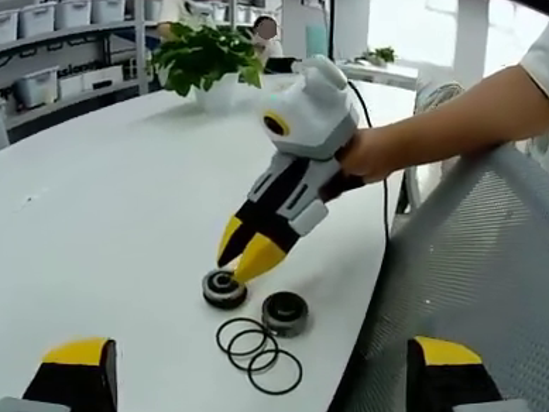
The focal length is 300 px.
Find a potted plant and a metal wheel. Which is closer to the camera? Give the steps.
Potted plant: pixel (202, 54), depth ≈ 79.7 cm
Metal wheel: pixel (282, 312), depth ≈ 25.3 cm
Comparison: 25.3 < 79.7
Closer to the camera: metal wheel
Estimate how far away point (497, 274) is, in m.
0.181
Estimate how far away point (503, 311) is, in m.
0.155
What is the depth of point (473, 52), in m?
4.062
